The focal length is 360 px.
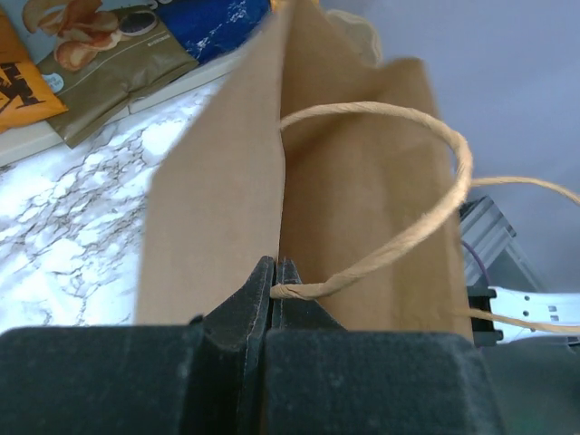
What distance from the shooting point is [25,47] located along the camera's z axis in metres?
0.406

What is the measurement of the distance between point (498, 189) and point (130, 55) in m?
0.623

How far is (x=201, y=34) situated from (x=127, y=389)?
52.6 centimetres

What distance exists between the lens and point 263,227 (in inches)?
6.49

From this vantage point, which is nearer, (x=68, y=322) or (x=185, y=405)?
(x=185, y=405)

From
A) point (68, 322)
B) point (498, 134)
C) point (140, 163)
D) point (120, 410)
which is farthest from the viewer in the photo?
point (498, 134)

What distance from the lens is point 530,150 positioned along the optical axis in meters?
0.553

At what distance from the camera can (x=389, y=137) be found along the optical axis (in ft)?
0.840

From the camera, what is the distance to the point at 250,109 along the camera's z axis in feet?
0.634

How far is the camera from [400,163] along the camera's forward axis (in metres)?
0.251

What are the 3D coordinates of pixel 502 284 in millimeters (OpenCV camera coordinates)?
(369, 109, 618)

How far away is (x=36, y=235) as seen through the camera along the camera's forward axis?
39.4 cm

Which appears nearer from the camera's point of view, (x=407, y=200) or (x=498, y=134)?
(x=407, y=200)

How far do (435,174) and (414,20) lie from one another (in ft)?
1.551

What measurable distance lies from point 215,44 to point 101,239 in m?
0.296

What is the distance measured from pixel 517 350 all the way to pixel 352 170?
1.714 ft

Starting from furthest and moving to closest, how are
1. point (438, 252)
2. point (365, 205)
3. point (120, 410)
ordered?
1. point (365, 205)
2. point (438, 252)
3. point (120, 410)

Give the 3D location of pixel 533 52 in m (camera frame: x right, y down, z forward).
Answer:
(0.331, -0.233, 0.483)

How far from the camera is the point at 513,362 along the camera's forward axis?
22.66 inches

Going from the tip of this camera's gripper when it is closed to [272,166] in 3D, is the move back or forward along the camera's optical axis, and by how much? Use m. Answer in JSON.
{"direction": "forward", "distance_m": 0.020}

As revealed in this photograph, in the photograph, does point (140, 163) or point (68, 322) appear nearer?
point (68, 322)

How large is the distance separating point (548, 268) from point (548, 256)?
1.03 inches

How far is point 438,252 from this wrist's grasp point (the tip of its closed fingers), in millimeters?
128

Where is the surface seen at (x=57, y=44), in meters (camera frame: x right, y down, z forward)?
(-0.276, -0.208, 0.412)

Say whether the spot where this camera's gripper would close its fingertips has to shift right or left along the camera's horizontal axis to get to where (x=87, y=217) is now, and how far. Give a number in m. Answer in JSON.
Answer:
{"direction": "left", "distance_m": 0.237}

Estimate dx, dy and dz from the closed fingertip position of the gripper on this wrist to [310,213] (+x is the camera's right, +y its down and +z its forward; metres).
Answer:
(0.020, -0.025, 0.132)

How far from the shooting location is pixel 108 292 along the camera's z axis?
403mm
